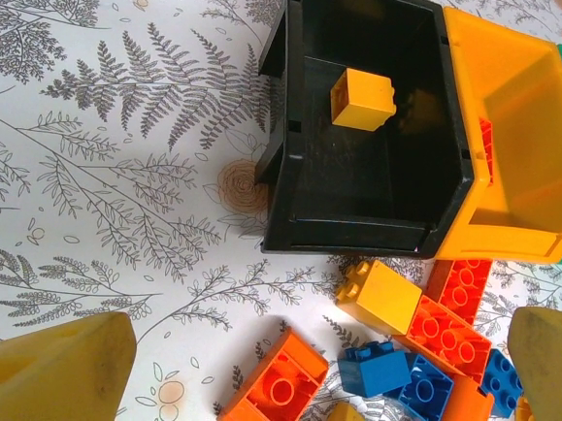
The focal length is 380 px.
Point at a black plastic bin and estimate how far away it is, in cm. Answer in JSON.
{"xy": [382, 192], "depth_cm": 29.5}
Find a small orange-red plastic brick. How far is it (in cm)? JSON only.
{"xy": [447, 340], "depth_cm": 25.7}
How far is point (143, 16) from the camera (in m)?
0.275
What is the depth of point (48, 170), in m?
0.219
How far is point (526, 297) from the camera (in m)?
0.317
